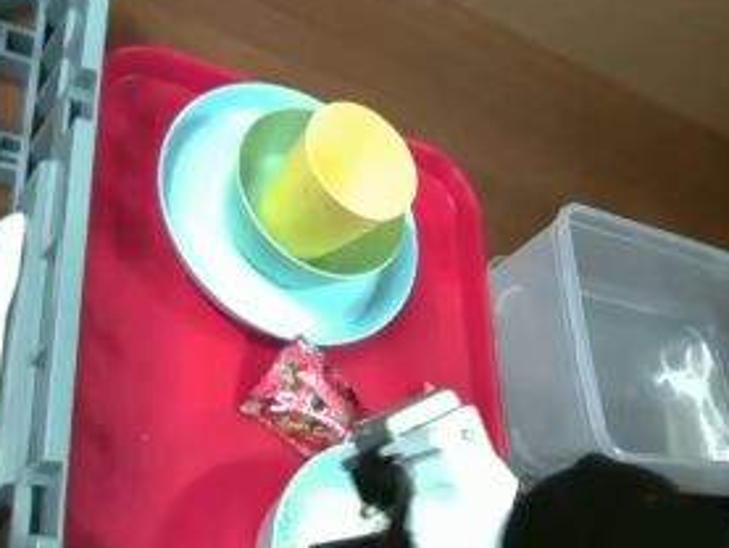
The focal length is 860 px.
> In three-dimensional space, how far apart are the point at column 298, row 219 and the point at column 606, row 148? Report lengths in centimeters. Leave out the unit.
43.6
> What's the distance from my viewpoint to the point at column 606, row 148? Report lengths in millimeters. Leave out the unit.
823
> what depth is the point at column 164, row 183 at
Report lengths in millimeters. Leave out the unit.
514
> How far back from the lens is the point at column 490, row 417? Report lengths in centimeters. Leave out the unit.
58.6
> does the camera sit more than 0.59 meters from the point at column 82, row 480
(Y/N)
N
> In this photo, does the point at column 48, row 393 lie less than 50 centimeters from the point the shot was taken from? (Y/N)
Y
